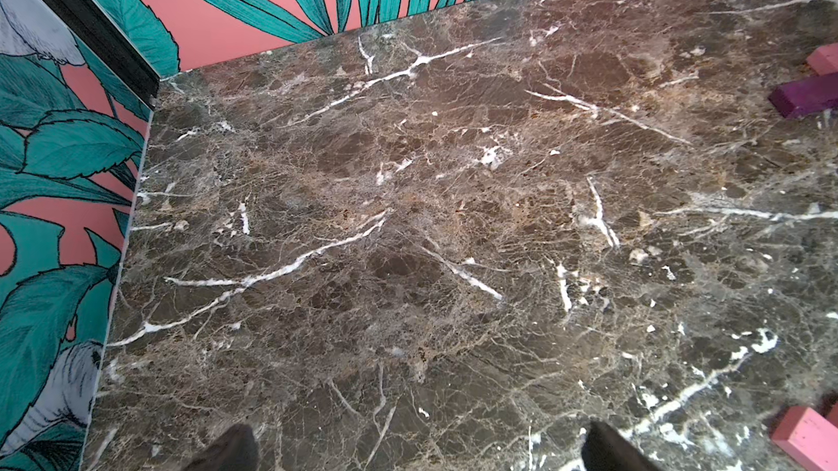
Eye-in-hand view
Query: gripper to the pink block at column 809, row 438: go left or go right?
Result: right
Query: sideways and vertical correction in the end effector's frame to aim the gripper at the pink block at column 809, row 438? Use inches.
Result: 10.0 to the right and 4.6 down
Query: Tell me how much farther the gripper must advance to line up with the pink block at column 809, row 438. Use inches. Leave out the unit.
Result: 3.3
